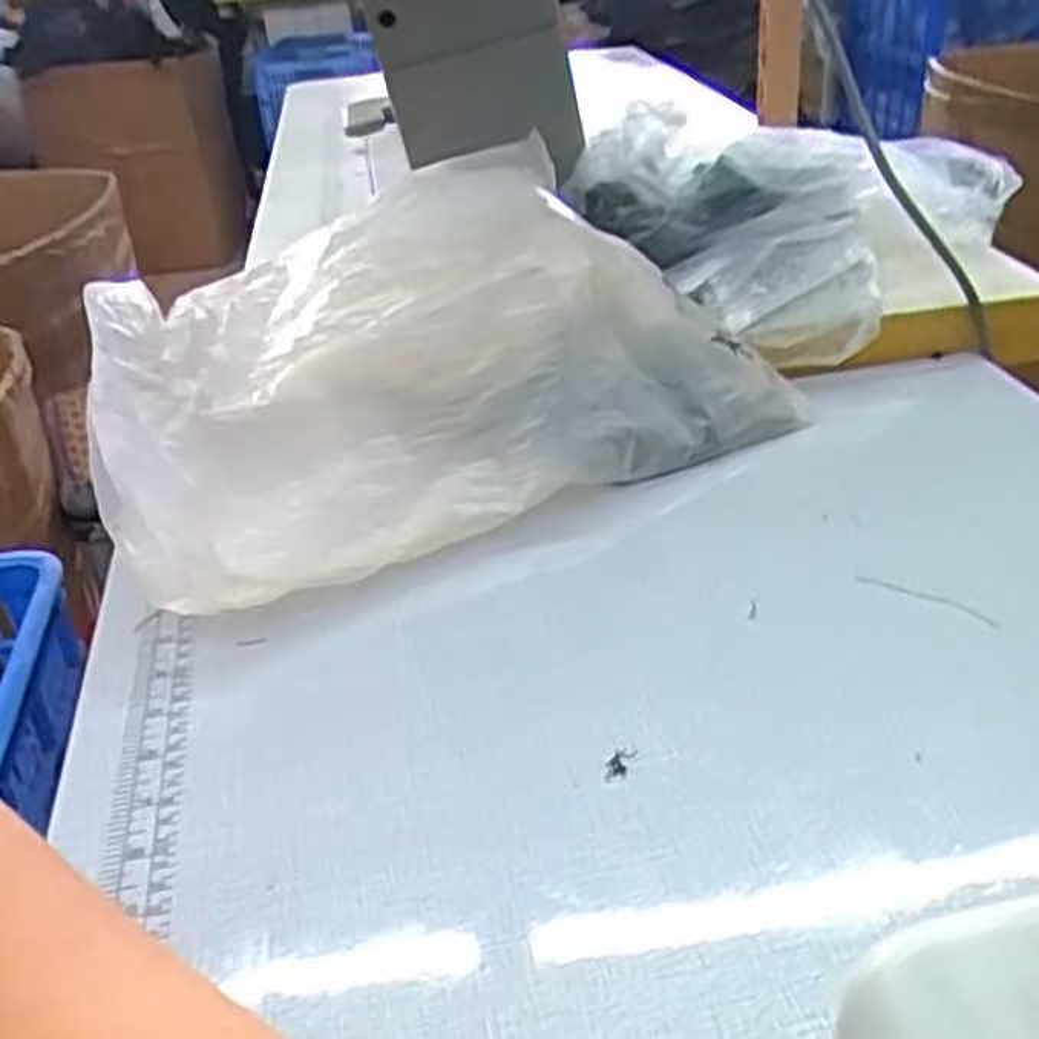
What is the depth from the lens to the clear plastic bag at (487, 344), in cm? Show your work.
Edges: (103, 528), (715, 319)
True span parallel to the image plane ≈ 37.5 cm
Apparent span = √((715 − 103)² + (528 − 319)²) = 647 px
Focal length ≈ 1060 px
Distance = focal length × true span ÷ apparent span = 1060 × 37.5 ÷ 647 = 61.4 cm
